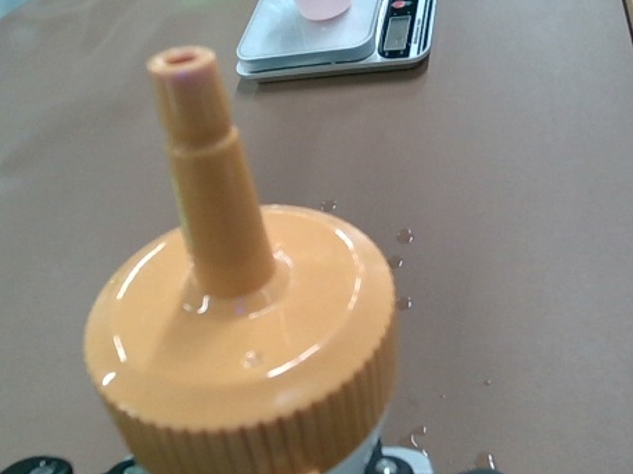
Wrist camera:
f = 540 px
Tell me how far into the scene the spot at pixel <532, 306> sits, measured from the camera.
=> 0.344m
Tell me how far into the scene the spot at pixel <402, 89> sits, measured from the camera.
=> 0.507m
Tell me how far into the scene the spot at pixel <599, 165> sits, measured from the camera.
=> 0.393m
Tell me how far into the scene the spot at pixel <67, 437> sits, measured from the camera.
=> 0.387m
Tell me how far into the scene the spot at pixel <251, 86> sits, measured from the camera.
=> 0.576m
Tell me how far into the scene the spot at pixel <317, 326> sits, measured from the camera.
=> 0.080m
